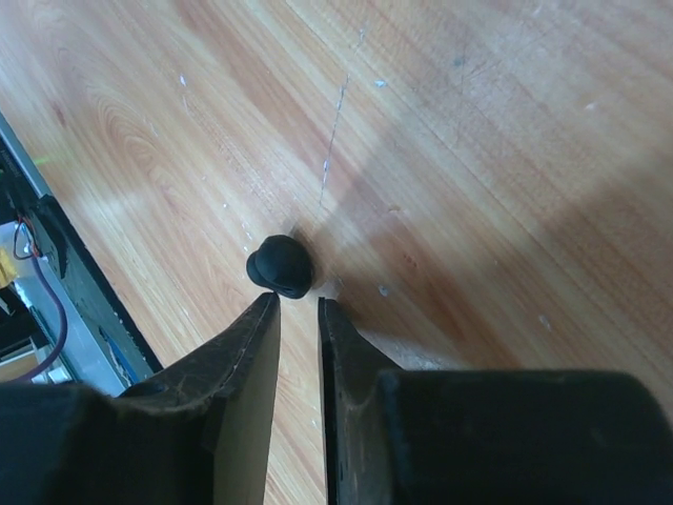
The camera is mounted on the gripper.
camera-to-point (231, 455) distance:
7.3 centimetres.
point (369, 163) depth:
11.5 centimetres.
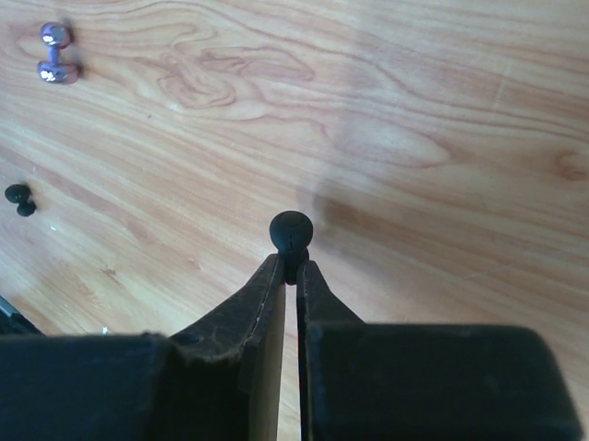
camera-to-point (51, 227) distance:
33.0 centimetres.
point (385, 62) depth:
11.5 centimetres.
